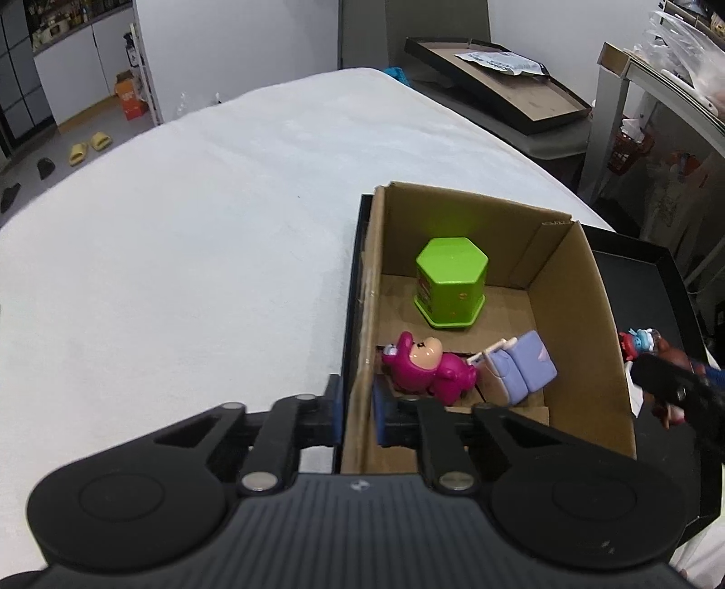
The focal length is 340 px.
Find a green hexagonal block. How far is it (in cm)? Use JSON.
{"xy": [451, 267], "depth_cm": 22.9}
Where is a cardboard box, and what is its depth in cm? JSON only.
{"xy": [544, 285], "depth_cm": 25.8}
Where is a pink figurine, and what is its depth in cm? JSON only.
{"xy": [421, 367], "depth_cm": 21.7}
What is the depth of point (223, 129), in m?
0.46
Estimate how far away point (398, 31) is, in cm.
61.2
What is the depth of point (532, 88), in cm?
65.6
